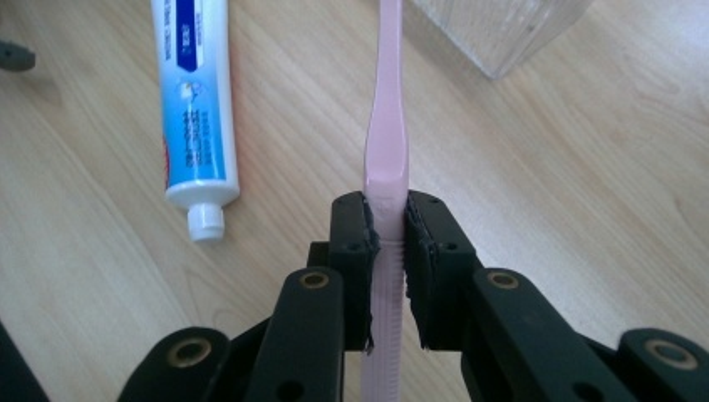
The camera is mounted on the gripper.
Input: Where along the depth axis is the point at (374, 198), counting from the camera in centimeters? Format: JSON
Output: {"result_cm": 9.9}
Input: For this image, determine the depth of the point at (486, 44). (in centimeters) Format: JSON
Output: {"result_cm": 20.3}
Input: Looking at this photo, what's the depth of the point at (465, 210) in centimeters? Format: JSON
Output: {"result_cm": 20.8}
Input: Say the depth of the point at (22, 196). (in centimeters) Format: JSON
Output: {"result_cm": 22.3}
